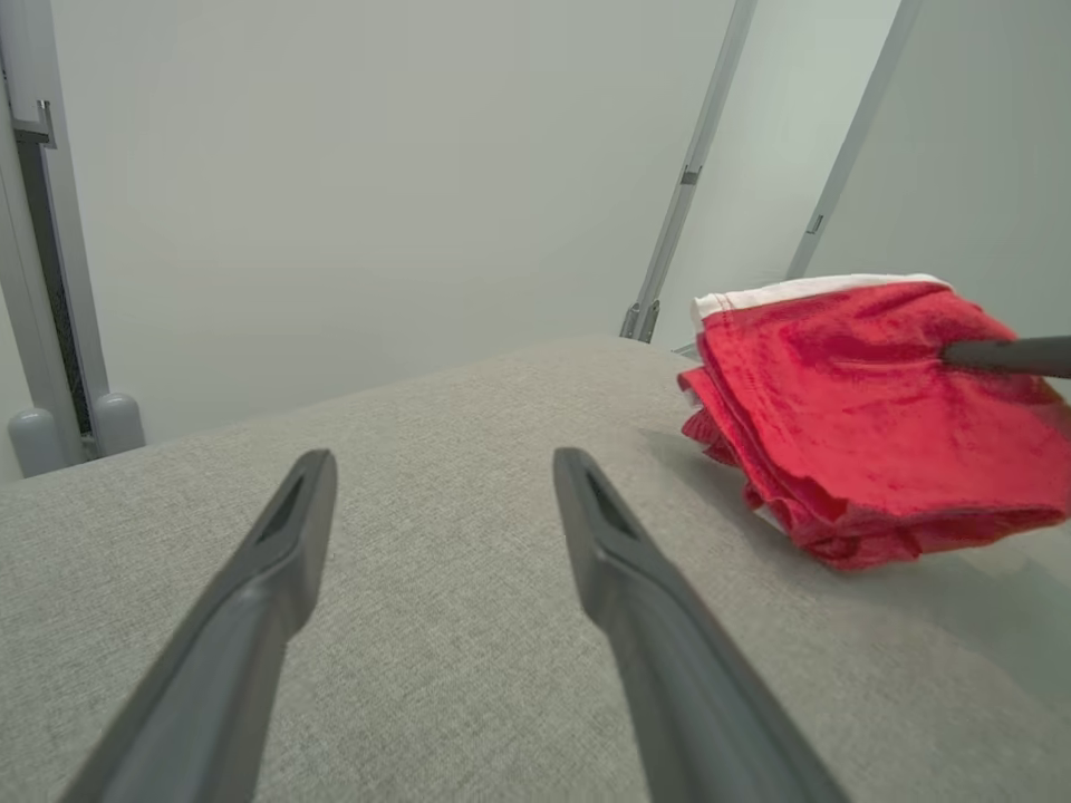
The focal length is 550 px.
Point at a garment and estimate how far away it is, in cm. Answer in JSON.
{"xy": [870, 412], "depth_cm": 27.5}
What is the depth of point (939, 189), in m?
0.851
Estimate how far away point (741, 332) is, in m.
0.311
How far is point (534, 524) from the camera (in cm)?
26.7
